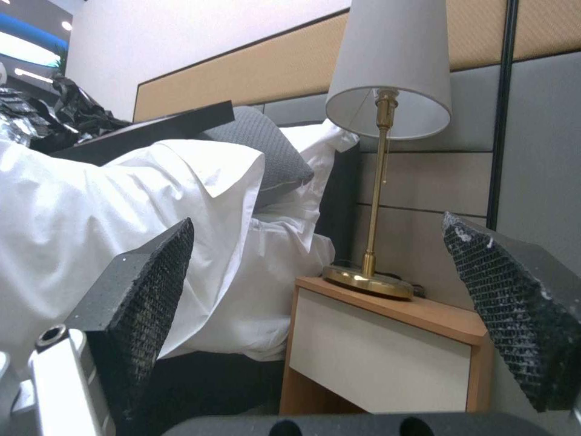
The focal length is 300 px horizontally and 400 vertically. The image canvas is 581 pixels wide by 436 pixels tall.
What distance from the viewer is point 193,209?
45.1 cm

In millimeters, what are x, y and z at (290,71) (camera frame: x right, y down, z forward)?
(-2, -431, 1153)

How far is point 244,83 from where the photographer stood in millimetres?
1323

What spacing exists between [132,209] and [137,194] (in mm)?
22

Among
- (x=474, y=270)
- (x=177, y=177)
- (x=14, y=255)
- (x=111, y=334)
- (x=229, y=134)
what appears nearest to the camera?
(x=111, y=334)

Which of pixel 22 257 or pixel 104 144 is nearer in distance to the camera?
pixel 22 257

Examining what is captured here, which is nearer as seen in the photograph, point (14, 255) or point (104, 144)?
point (14, 255)

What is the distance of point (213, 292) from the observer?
46.3cm

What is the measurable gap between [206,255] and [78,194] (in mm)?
174

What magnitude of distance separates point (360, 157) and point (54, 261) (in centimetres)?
83.9

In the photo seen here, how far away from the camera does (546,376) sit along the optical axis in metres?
0.077

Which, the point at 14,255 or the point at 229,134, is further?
the point at 229,134

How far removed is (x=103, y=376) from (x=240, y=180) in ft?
1.390

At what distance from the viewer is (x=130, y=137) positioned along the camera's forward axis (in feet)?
1.767

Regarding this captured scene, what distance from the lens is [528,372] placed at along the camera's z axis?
82 millimetres

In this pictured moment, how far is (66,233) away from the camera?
1.134 feet

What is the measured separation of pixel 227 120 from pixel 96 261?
0.358 metres

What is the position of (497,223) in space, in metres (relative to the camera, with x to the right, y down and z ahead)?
(0.517, 0.010, 0.728)

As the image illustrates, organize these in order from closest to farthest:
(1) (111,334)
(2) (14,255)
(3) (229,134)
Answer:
1. (1) (111,334)
2. (2) (14,255)
3. (3) (229,134)

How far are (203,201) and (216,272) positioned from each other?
0.280ft

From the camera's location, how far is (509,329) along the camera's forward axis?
0.286 ft

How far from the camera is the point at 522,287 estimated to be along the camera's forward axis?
82 mm

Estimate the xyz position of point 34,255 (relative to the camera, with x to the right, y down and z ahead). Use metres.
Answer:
(-0.283, 0.031, 0.322)
